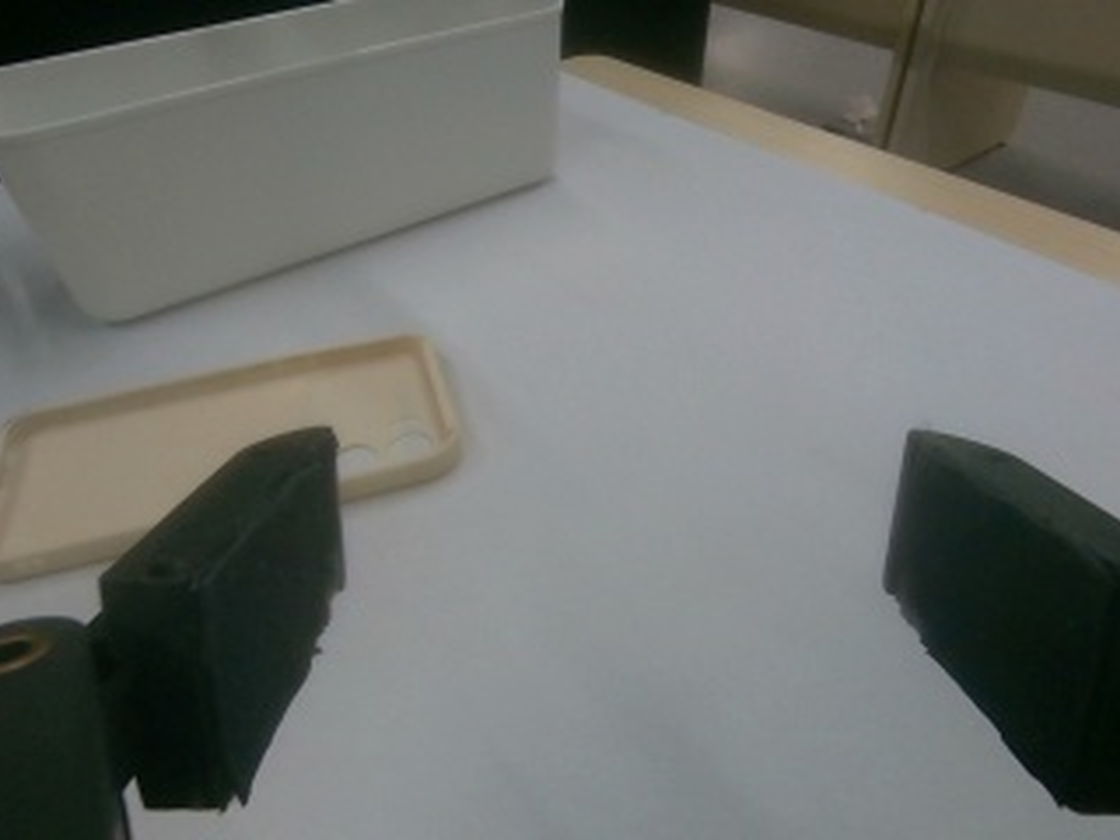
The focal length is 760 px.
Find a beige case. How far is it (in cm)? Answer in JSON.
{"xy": [103, 460], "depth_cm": 28.6}
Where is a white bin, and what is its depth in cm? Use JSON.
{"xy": [208, 152], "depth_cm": 32.7}
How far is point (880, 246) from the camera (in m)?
0.380
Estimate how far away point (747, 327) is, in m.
0.334
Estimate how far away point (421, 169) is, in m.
0.390
